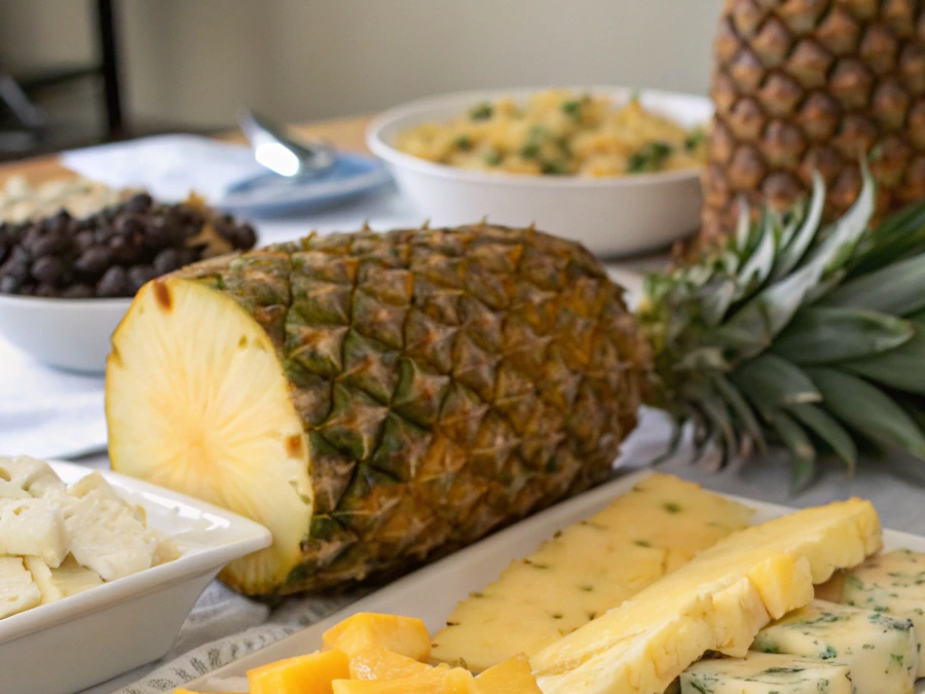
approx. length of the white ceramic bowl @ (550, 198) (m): 0.17
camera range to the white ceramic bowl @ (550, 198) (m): 0.95
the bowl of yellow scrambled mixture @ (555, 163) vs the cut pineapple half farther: bowl of yellow scrambled mixture
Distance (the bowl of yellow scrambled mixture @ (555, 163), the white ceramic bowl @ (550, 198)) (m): 0.06
